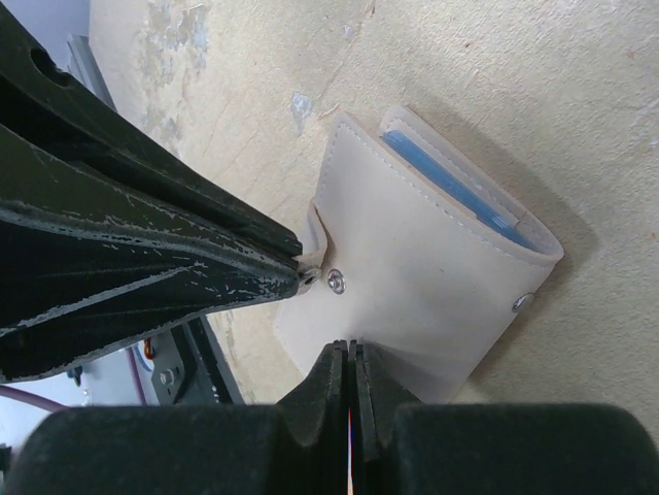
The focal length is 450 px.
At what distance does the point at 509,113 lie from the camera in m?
0.119

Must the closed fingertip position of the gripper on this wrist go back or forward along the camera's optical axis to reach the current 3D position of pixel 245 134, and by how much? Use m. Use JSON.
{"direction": "forward", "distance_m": 0.091}

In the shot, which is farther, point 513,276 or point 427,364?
point 427,364

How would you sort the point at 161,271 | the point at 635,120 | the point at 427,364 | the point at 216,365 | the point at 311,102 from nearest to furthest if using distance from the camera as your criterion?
the point at 635,120
the point at 161,271
the point at 427,364
the point at 311,102
the point at 216,365

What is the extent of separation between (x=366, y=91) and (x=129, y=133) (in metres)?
0.086

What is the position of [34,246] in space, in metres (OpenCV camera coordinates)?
(-0.065, 0.000, 0.102)

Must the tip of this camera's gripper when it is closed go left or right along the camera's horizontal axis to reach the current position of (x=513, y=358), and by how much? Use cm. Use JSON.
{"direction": "right", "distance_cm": 4.7}

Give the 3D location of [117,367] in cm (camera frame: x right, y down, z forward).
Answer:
(-26.2, 14.9, 56.7)

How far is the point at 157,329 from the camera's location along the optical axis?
12.9cm

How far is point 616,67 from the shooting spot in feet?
0.317

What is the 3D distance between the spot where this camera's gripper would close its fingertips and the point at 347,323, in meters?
0.015

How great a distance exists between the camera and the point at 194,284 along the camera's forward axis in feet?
0.414

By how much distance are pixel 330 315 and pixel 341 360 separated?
0.140 feet

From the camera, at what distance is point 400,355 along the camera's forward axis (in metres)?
0.143

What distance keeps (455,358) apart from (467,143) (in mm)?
63

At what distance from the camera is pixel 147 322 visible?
12.9cm

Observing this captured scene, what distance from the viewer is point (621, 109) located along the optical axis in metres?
0.097

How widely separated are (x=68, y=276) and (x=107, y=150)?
0.105ft

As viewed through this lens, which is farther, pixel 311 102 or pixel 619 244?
pixel 311 102

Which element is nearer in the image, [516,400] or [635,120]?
[635,120]

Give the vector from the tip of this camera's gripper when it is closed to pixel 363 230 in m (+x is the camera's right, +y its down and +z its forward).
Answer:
(0.004, -0.043, -0.004)

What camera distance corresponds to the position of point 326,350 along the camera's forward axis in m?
0.131

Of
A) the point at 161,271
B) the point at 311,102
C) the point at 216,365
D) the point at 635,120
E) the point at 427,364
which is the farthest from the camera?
the point at 216,365

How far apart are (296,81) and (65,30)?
438 millimetres

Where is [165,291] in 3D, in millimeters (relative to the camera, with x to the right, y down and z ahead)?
(-45, 12, 127)

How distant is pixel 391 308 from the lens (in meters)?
0.140
